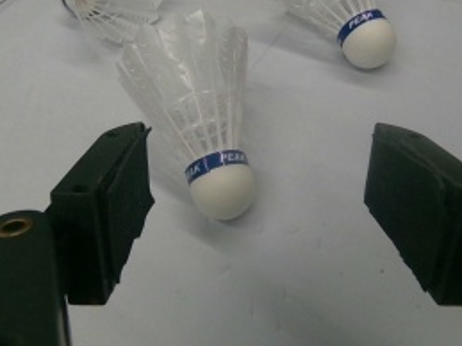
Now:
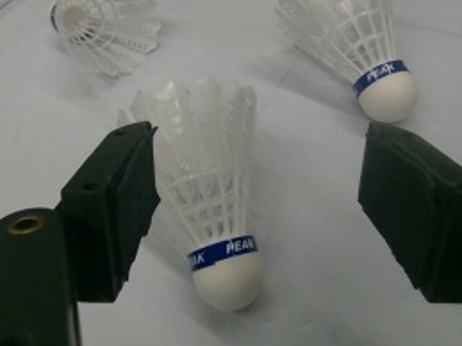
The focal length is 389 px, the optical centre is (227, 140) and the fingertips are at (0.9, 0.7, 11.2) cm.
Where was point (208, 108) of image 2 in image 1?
[204, 39]
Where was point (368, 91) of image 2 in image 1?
[350, 38]
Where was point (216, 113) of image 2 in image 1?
[211, 42]
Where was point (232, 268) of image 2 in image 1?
[226, 176]
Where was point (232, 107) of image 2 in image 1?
[226, 40]
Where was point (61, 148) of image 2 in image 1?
[70, 105]
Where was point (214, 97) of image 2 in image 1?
[209, 29]
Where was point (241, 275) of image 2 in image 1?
[234, 184]
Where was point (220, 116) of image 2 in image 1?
[214, 45]
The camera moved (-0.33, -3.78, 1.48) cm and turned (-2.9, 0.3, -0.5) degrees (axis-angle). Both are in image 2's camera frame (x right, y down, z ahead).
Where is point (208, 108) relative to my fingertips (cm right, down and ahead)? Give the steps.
Same point in image 1: (204, 39)
Lens distortion: small
With the camera's turn undone = (204, 39) rotated by (2.9, -0.3, 0.5) degrees = (203, 17)
Parallax in y = 17 - 108 = -91 px
Pixels from centre = 17 - 140 = -123 px
Depth = (focal length * move down - pixels from centre * move ahead) / parallax = (389 * (-3.78) - (-123) * 1.48) / (-91) = (-1470.42 - (-182.04)) / (-91) = -1288.38 / (-91) = 14.2 cm
Right of the camera = (x - centre x) * depth / focal length = (208 - 227) * 14.2 / 389 = -0.7 cm
Down from the camera = (y - centre y) * depth / focal length = (108 - 140) * 14.2 / 389 = -1.2 cm
Offset = (right, down, depth) - fingertips = (-0.7, -1.2, 14.2) - (0.9, 0.7, 11.2) = (-1.6, -1.9, 3.0) cm
Between the fingers? no
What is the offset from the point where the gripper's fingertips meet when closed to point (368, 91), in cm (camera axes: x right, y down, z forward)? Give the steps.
Same point in image 1: (350, 38)
Lens distortion: small
With the camera's turn undone = (350, 38) rotated by (2.9, -0.3, 0.5) degrees = (351, 18)
Parallax in y = 18 - 91 = -73 px
Pixels from centre = 18 - 140 = -122 px
Depth = (focal length * move down - pixels from centre * move ahead) / parallax = (389 * (-3.78) - (-122) * 1.48) / (-73) = (-1470.42 - (-180.56)) / (-73) = -1289.86 / (-73) = 17.7 cm
Right of the camera = (x - centre x) * depth / focal length = (368 - 227) * 17.7 / 389 = 6.4 cm
Down from the camera = (y - centre y) * depth / focal length = (91 - 140) * 17.7 / 389 = -2.2 cm
Offset = (right, down, depth) - fingertips = (6.4, -2.2, 17.7) - (0.9, 0.7, 11.2) = (5.5, -2.9, 6.5) cm
Between the fingers? no
